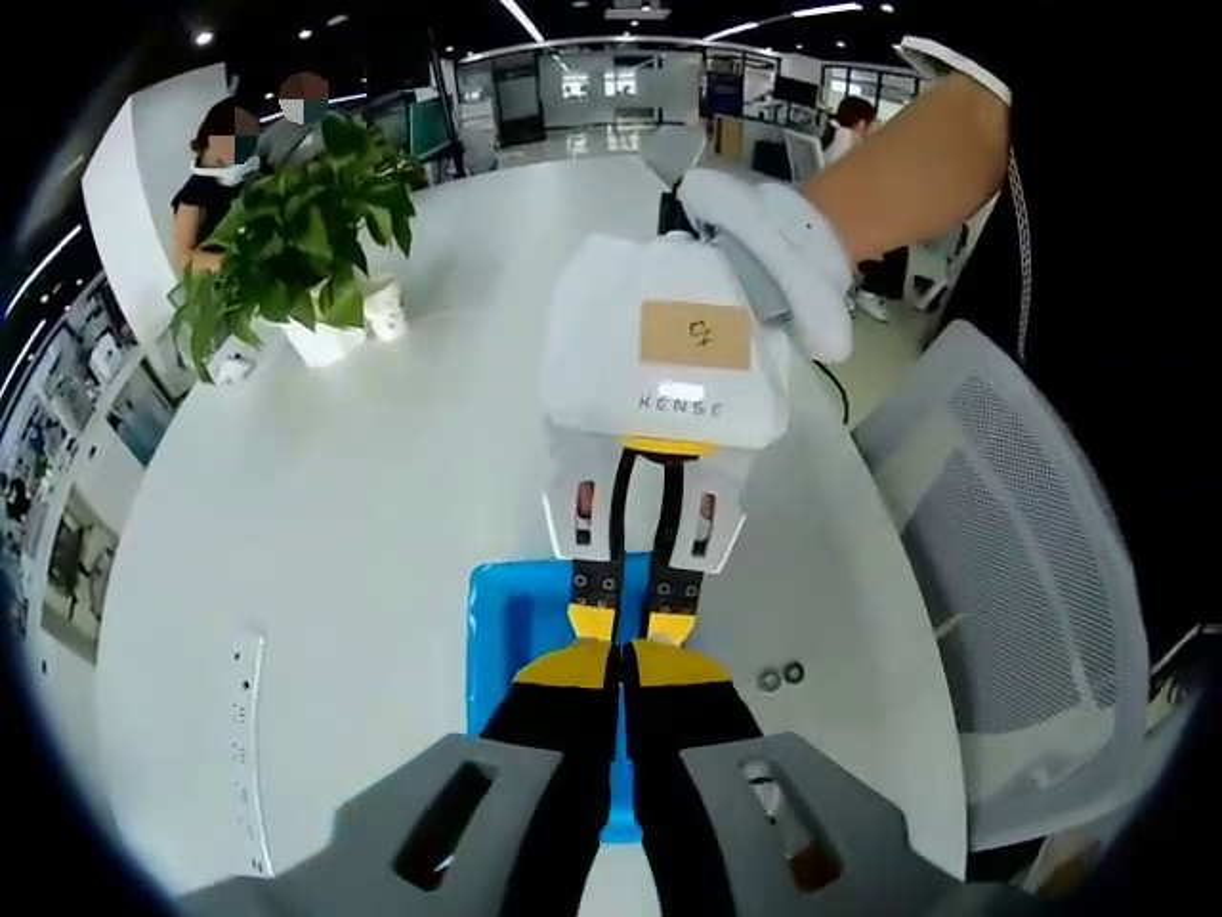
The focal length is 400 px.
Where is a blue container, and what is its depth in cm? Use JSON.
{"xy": [520, 597], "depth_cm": 26.0}
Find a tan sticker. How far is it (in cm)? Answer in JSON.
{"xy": [680, 333], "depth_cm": 8.5}
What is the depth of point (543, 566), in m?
0.230
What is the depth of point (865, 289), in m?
1.790
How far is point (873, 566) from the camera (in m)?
0.266
